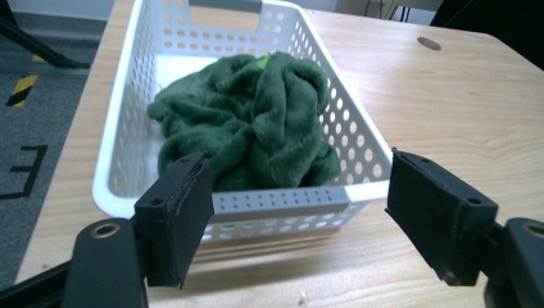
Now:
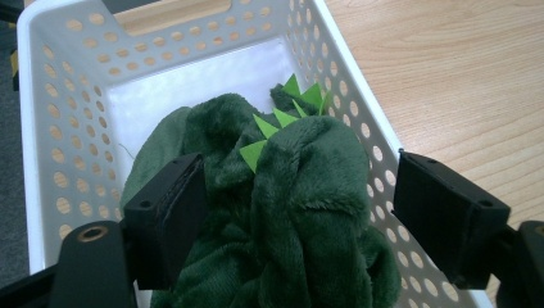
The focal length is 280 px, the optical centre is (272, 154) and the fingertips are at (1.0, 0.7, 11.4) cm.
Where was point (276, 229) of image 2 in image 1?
[273, 82]
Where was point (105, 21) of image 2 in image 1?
[184, 7]
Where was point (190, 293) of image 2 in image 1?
[195, 138]
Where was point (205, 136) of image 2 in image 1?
[230, 67]
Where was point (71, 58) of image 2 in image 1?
[151, 21]
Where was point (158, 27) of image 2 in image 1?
[209, 26]
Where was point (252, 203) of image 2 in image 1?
[260, 77]
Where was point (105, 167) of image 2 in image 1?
[147, 93]
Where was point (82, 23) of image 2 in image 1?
[170, 3]
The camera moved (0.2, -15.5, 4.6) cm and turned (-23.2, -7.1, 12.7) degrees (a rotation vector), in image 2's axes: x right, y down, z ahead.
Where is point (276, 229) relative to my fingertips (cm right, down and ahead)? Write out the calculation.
Match in image 1: (273, 82)
Lens distortion: small
Corrected for the turn = (273, 82) rotated by (23.2, 7.1, -12.7) degrees = (278, -64)
Parallax in y = -64 − 229 = -293 px
Pixels from centre = -64 − 154 = -218 px
Depth = (focal length × move down − pixels from centre × move ahead) / parallax = (280 × (-15.5) − (-218) × 4.6) / (-293) = (-4340 − (-1002.8)) / (-293) = -3337.2 / (-293) = 11.4 cm
Right of the camera = (x − centre x) × depth / focal length = (276 − 272) × 11.4 / 280 = 0.2 cm
Down from the camera = (y − centre y) × depth / focal length = (229 − 154) × 11.4 / 280 = 3.1 cm
From the fingertips = (right, down, depth) − fingertips = (0.2, 3.1, 11.4) − (1.0, 0.7, 11.4) = (-0.8, 2.4, 0.0) cm
Between the fingers? no
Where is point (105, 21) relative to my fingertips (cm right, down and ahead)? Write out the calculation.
Match in image 1: (184, 7)
Lens distortion: small
Corrected for the turn = (184, 7) rotated by (23.2, 7.1, -12.7) degrees = (143, -144)
Parallax in y = -144 − 21 = -165 px
Pixels from centre = -144 − 154 = -298 px
Depth = (focal length × move down − pixels from centre × move ahead) / parallax = (280 × (-15.5) − (-298) × 4.6) / (-165) = (-4340 − (-1370.8)) / (-165) = -2969.2 / (-165) = 18.0 cm
Right of the camera ≈ -10.8 cm
Down from the camera ≈ -8.7 cm
From the fingertips = (right, down, depth) − fingertips = (-10.8, -8.7, 18.0) − (1.0, 0.7, 11.4) = (-11.8, -9.4, 6.6) cm
Between the fingers? no
